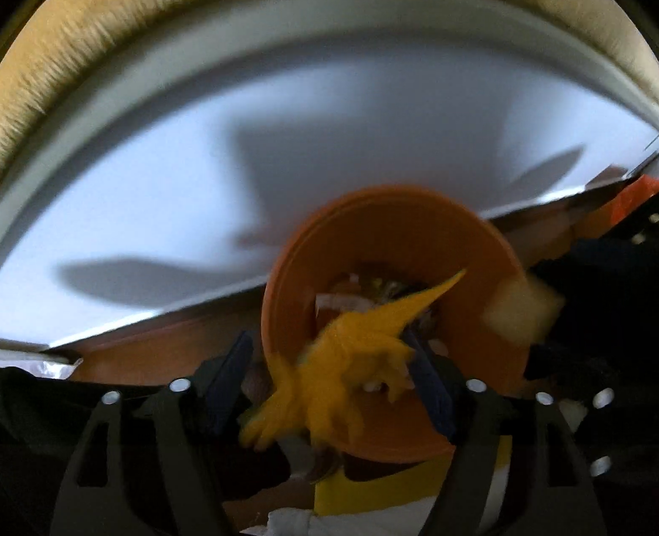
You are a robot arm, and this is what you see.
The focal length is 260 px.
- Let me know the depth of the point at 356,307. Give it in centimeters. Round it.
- 37 centimeters, roughly.
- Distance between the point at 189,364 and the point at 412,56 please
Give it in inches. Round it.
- Around 22 inches, point to point.
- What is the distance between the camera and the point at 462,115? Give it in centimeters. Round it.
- Depth: 15 centimeters.
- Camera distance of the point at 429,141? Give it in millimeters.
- Approximately 175 millimeters.
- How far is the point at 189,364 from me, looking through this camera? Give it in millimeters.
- The point at 189,364 sits about 432 millimeters away.
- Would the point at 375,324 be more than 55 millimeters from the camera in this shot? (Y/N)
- Y.
